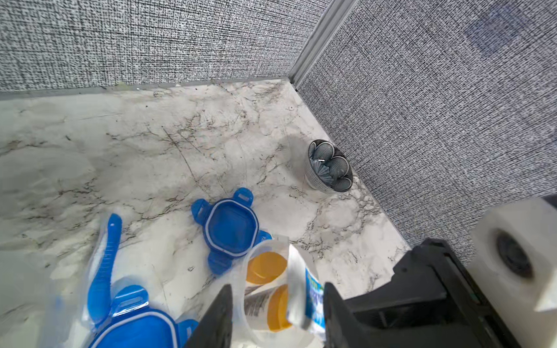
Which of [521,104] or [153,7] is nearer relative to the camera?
[153,7]

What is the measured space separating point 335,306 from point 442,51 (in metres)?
0.563

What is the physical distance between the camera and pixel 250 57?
1.680 ft

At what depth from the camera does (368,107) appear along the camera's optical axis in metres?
0.579

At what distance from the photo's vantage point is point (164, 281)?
25.7 cm

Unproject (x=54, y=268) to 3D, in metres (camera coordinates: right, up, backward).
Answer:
(-0.219, -0.087, -0.214)

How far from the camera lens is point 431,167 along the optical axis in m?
0.534

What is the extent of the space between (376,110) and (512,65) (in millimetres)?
240

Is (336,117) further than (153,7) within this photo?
Yes

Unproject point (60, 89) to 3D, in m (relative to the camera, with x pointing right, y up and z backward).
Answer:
(-0.314, 0.114, -0.307)

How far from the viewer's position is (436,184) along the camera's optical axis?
21.20 inches

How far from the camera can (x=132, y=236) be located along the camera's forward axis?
0.853 ft

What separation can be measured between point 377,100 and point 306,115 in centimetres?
18.0

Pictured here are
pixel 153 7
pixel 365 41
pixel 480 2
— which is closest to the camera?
pixel 153 7

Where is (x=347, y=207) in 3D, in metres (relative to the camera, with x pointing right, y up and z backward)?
(0.153, -0.069, -0.496)

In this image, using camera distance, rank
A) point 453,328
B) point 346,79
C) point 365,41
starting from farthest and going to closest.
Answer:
point 346,79 > point 365,41 > point 453,328

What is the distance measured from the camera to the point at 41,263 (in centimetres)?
21.1

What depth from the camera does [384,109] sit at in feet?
1.825

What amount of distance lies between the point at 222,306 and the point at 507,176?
61.1cm

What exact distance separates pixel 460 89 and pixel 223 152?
0.489 metres

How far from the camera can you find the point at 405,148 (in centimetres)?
55.6

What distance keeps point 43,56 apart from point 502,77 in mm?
731

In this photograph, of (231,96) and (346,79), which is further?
(346,79)
